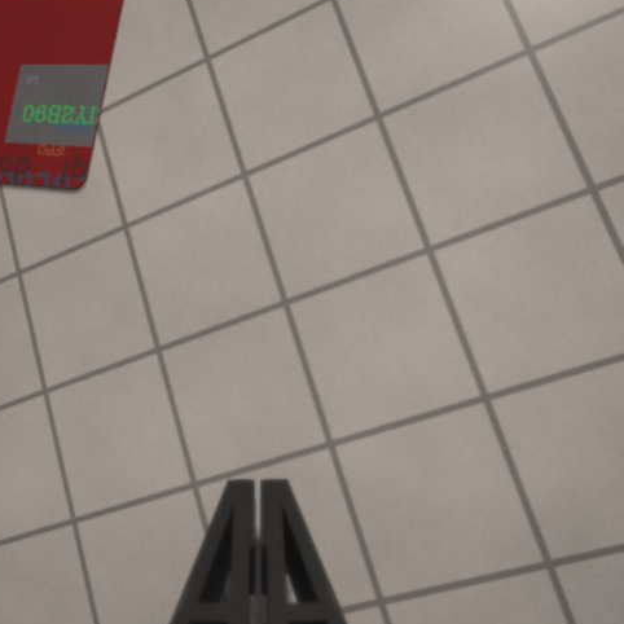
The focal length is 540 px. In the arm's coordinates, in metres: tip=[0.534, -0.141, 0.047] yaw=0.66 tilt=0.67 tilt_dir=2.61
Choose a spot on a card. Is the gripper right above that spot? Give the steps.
Card: pixel (5, 80)
Going straight down, the gripper lands at: (266, 497)
Error right in the image ≈ -0.072 m
Error up in the image ≈ 0.105 m
Image right, in the arm's axes = (cos(yaw), sin(yaw)) = (cos(0.66), sin(0.66)) = (0.790, 0.613)
Image up, in the arm's axes = (-sin(yaw), cos(yaw)) = (-0.613, 0.790)
Move = error right * image right + error up * image up = -0.072 * (0.790, 0.613) + 0.105 * (-0.613, 0.790) = (-0.121, 0.039) m
Goal = tip + move = (0.534, -0.141) + (-0.121, 0.039) = (0.413, -0.102) m
Distance to move = sqrt((-0.121)^2 + 0.039^2) = 0.127 m
Lined up (within 0.02 m)? 0.127 >= 0.02, so no
